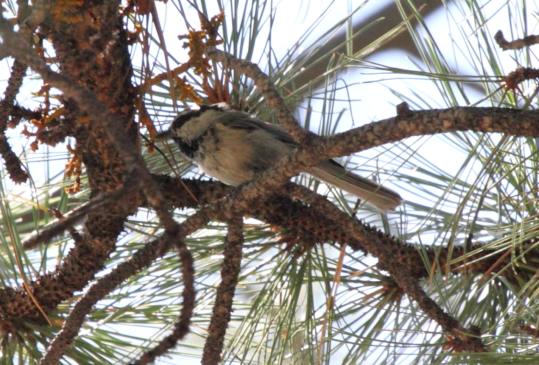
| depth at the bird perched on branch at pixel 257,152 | 44.5 centimetres |
